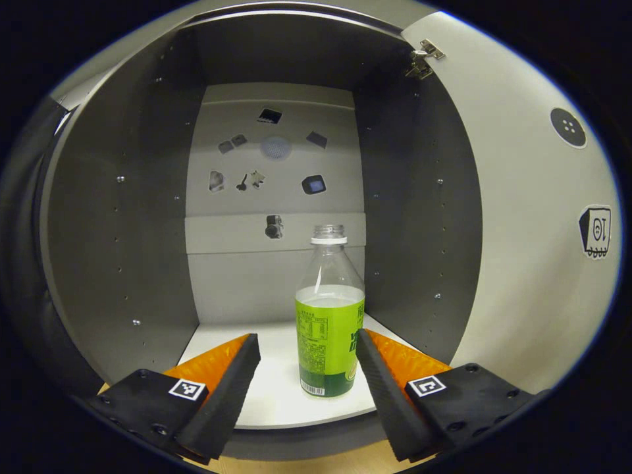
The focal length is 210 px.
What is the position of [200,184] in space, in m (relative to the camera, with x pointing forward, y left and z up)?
(0.342, 0.216, 0.113)

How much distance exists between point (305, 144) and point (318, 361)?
423 mm

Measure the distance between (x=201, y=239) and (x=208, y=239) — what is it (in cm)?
1.3

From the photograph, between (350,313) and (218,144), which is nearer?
(350,313)

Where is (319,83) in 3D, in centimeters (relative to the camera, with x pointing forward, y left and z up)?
(39.1, -1.6, 43.6)

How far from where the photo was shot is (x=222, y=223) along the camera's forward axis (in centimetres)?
35.3

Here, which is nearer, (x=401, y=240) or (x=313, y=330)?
(x=313, y=330)

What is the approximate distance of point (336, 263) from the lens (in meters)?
0.16

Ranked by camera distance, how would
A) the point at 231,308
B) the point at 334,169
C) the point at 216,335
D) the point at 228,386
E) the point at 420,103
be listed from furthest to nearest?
the point at 334,169
the point at 231,308
the point at 216,335
the point at 420,103
the point at 228,386

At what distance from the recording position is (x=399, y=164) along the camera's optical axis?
29.8 cm

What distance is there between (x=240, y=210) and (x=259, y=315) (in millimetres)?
231

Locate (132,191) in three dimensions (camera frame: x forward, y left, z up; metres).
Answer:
(0.154, 0.192, 0.055)

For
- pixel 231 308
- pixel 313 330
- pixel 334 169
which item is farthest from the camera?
pixel 334 169

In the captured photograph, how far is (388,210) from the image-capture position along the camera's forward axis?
13.43 inches

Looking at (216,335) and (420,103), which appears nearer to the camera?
(420,103)

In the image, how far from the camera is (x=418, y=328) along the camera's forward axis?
251 millimetres

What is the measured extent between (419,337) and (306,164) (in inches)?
15.78

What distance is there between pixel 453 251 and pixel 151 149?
0.39m

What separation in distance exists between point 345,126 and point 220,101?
299mm

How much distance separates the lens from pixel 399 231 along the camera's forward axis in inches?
12.31

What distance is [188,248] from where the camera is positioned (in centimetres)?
33.4

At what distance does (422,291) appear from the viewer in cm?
25.5

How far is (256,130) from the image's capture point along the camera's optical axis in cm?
37.3
